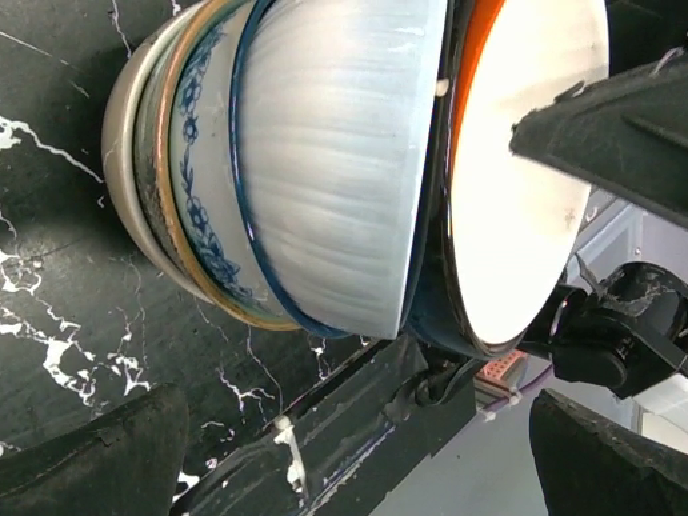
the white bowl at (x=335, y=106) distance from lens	13.4 cm
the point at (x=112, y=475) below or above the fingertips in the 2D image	below
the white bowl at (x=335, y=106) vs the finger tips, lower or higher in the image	higher
